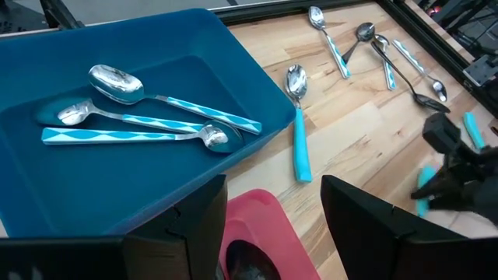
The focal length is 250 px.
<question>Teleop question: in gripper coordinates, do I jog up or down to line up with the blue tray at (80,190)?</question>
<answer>In the gripper's frame, the vertical direction toward the blue tray at (80,190) is down.</answer>
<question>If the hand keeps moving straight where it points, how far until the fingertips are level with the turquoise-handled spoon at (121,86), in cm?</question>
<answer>Around 17.9 cm forward.</answer>
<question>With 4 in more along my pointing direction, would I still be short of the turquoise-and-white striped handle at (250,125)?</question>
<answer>Yes</answer>
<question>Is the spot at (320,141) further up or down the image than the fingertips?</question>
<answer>The spot at (320,141) is further up in the image.</answer>
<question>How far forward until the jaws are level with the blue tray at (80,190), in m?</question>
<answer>About 0.108 m, forward only.</answer>
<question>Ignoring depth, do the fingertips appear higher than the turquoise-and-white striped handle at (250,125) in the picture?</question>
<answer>No.</answer>
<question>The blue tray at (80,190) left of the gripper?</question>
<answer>Yes</answer>
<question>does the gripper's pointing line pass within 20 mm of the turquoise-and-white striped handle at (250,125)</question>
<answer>No</answer>
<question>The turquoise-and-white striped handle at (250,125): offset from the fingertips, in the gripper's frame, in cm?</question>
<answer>The TCP reaches the turquoise-and-white striped handle at (250,125) after a tool-frame translation of 1.3 cm left, 3.3 cm down and 20.8 cm forward.</answer>
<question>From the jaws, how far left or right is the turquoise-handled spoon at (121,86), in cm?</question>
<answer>Roughly 15.1 cm left for the turquoise-handled spoon at (121,86).</answer>
